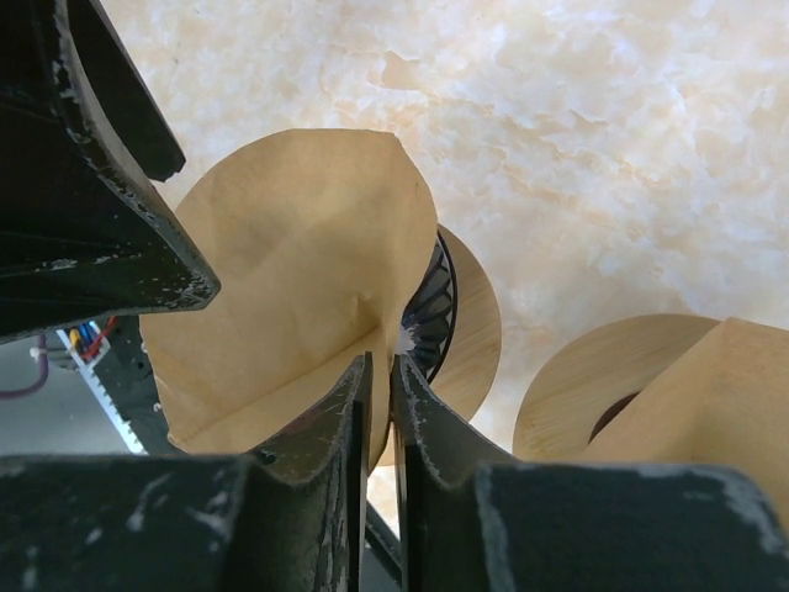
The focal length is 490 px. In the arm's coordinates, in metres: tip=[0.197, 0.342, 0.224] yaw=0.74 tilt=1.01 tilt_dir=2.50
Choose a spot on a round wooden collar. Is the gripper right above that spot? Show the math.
Round wooden collar: at (481, 347)
Spot straight below the gripper: (468, 359)
Offset right in the picture: about 0.024 m
Offset up in the picture: about 0.007 m
Picture right, in the arm's axes = (cos(yaw), sin(yaw)) = (cos(0.74), sin(0.74)) = (0.738, 0.674)
Picture up, in the arm's axes = (-sin(yaw), cos(yaw)) = (-0.674, 0.738)
Move = offset right * picture right + offset up * picture up = 0.024 * (0.738, 0.674) + 0.007 * (-0.674, 0.738) = (0.013, 0.021) m
Goal = tip + move = (0.197, 0.342) + (0.013, 0.021) = (0.210, 0.363) m
Distance to move = sqrt(0.013^2 + 0.021^2) = 0.025 m
Lined up (within 0.02 m)? 0.025 >= 0.02, so no
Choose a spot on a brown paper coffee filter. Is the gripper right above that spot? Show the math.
Brown paper coffee filter: at (297, 259)
Spot straight below the gripper: (468, 359)
Offset right in the picture: about -0.037 m
Offset up in the picture: about 0.038 m
Picture right, in the arm's axes = (cos(yaw), sin(yaw)) = (cos(0.74), sin(0.74)) = (0.738, 0.674)
Picture up, in the arm's axes = (-sin(yaw), cos(yaw)) = (-0.674, 0.738)
Move = offset right * picture right + offset up * picture up = -0.037 * (0.738, 0.674) + 0.038 * (-0.674, 0.738) = (-0.053, 0.003) m
Goal = tip + move = (0.197, 0.342) + (-0.053, 0.003) = (0.144, 0.345) m
Distance to move = sqrt((-0.053)^2 + 0.003^2) = 0.053 m
Lined up (within 0.02 m)? 0.053 >= 0.02, so no
